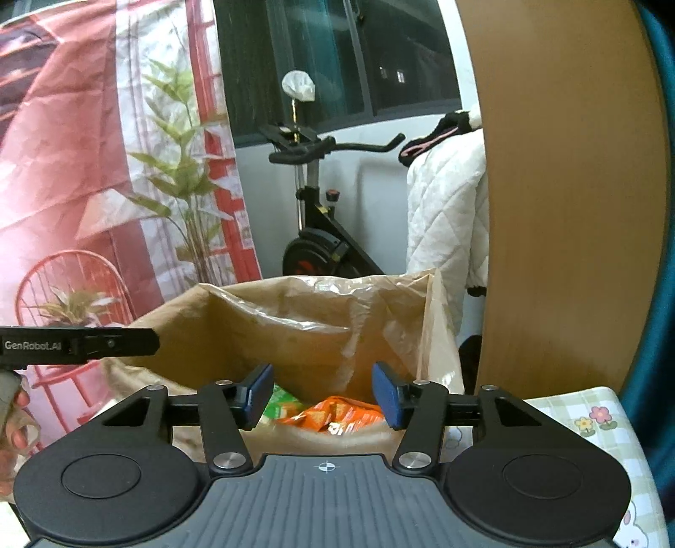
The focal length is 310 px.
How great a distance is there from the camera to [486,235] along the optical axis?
63.8 centimetres

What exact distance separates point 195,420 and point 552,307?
0.537 metres

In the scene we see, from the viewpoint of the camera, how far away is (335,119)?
143.7cm

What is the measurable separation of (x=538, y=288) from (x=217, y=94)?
1111 mm

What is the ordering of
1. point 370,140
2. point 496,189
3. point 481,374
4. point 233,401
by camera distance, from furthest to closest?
point 370,140 → point 481,374 → point 496,189 → point 233,401

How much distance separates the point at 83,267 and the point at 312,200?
87.6 centimetres

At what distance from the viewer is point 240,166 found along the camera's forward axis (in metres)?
1.406

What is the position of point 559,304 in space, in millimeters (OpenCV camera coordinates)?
(377, 17, 419)

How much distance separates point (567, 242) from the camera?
0.374 m

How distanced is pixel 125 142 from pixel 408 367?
987 millimetres

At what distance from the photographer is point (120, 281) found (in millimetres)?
829

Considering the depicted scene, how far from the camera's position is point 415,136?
1057 millimetres

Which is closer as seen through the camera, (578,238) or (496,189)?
(578,238)

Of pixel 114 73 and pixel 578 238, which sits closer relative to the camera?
pixel 578 238

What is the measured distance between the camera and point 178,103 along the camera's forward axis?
81.2 cm

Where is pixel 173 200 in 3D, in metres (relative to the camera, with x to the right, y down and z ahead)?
(-0.511, -0.305, 0.901)

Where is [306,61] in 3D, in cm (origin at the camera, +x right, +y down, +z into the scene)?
(-13.3, -129.7, 140.2)

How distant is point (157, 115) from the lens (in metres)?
0.781

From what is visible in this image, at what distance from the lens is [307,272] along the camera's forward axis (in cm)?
138.5

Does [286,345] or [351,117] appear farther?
[351,117]

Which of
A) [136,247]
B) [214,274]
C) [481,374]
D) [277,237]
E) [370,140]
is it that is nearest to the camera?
[481,374]

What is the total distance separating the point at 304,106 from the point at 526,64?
144.3cm

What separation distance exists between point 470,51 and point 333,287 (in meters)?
0.433
